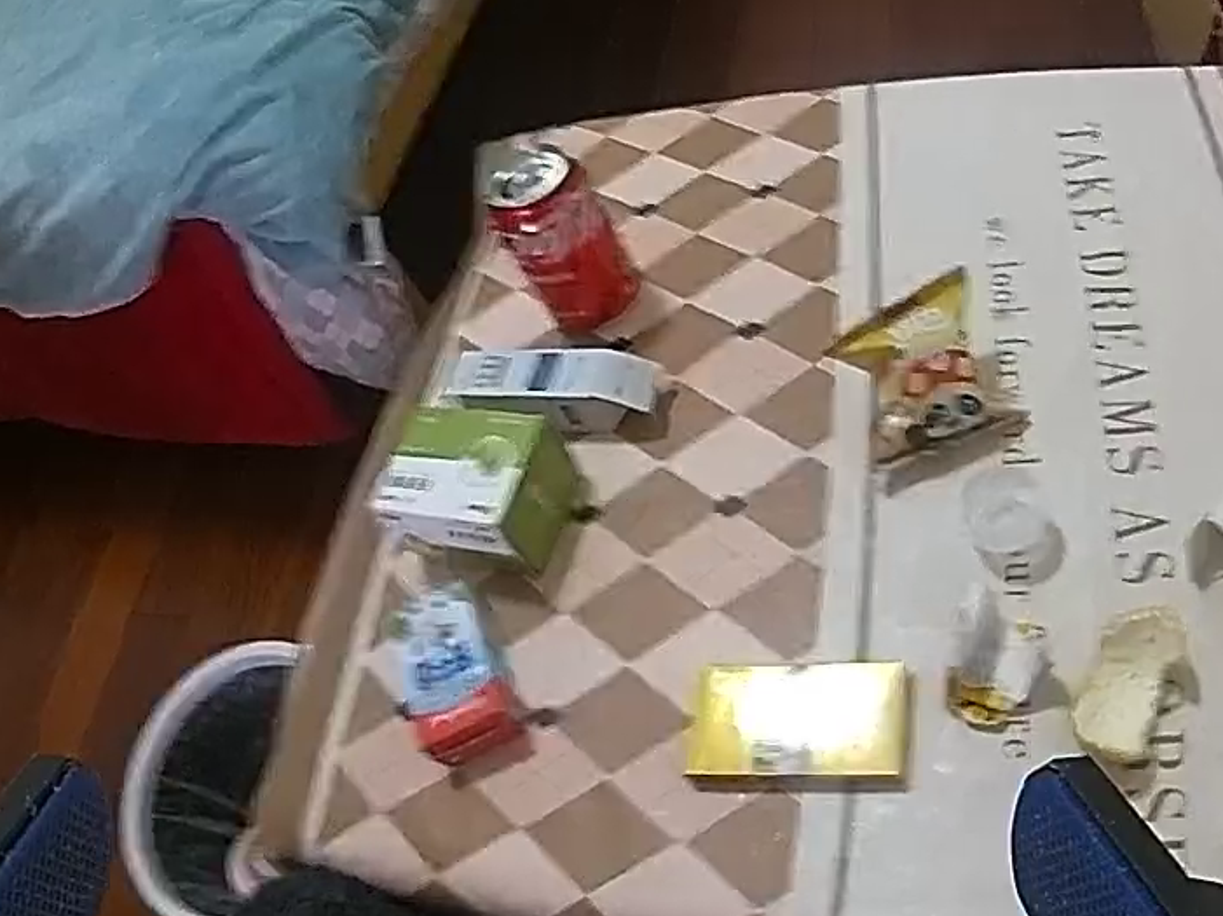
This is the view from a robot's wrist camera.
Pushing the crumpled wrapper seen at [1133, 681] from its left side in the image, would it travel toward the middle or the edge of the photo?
The edge.
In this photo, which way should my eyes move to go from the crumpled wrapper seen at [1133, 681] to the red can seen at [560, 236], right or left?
Left.
